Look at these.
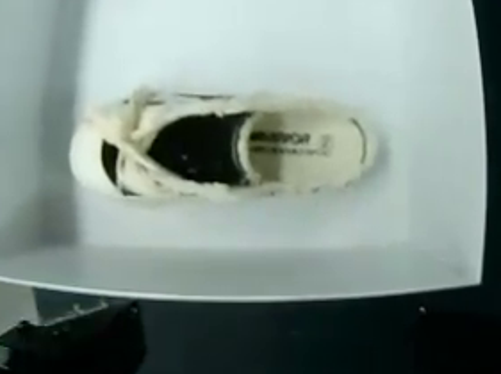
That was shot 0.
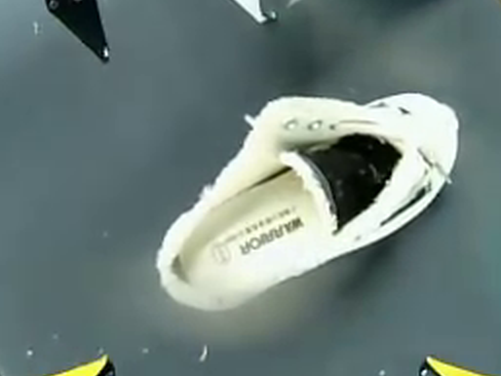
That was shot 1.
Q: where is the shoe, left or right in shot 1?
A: Right.
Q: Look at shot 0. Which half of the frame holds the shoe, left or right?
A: Left.
